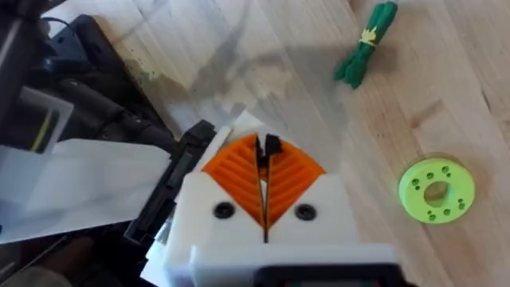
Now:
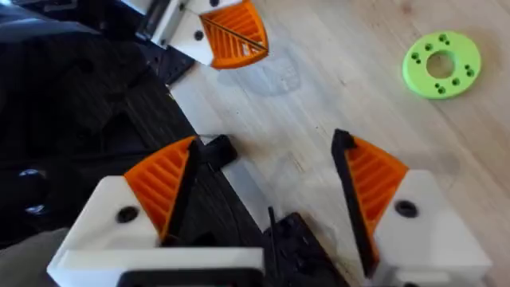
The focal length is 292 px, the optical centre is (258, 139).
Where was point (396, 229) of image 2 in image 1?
on the gripper
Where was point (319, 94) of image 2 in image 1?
hidden
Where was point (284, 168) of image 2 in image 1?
hidden
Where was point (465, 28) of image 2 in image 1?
[466, 153]
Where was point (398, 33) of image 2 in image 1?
[402, 147]
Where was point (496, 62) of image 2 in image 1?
[484, 191]
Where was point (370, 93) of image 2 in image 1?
[363, 202]
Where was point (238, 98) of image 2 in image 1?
hidden
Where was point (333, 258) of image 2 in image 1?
out of view
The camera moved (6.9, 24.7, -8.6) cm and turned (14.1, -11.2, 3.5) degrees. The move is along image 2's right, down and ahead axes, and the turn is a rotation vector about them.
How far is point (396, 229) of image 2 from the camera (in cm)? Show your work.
In image 1: it moves with the camera, so can't triangulate
Estimated depth ≈ 10.4 cm
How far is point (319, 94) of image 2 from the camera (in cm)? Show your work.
In image 1: hidden, so can't triangulate
Estimated depth ≈ 46.1 cm
